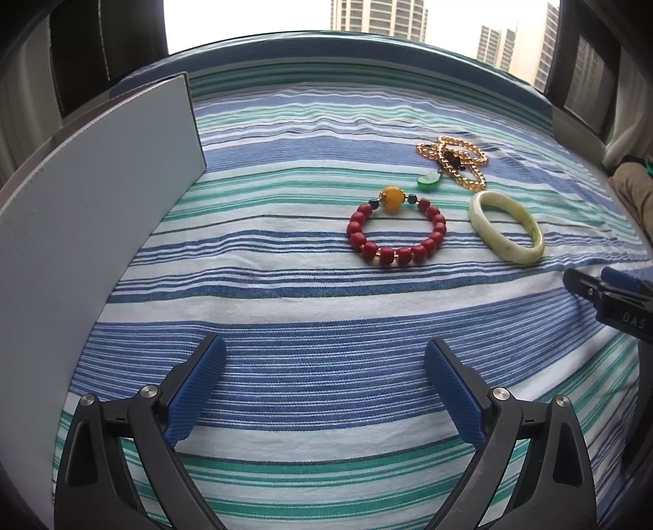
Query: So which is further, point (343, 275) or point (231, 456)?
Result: point (343, 275)
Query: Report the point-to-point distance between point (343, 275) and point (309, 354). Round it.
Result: 5 cm
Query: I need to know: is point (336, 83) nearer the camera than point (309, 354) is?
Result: no
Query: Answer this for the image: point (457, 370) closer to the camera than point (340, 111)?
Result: yes
